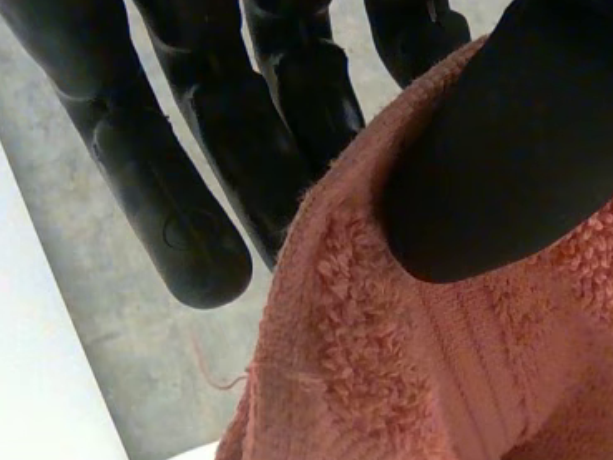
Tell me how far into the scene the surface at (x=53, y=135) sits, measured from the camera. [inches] 26.3 in.
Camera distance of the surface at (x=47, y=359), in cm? 60.1 cm.
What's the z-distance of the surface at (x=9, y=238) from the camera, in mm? 620 mm.
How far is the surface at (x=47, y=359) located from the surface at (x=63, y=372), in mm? 23 mm.
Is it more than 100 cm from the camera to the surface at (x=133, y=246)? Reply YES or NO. NO.
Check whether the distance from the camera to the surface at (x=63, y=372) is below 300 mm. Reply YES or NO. NO.
